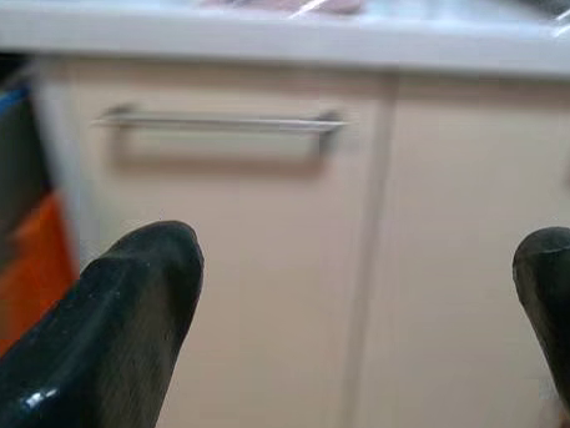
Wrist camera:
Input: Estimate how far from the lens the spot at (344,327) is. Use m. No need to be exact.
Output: 0.59
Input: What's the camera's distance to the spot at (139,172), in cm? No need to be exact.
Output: 48
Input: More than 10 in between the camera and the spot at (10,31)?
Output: yep
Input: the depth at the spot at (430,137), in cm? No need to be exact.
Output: 45
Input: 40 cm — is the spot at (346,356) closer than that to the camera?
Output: nope
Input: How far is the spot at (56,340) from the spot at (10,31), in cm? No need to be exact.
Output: 42
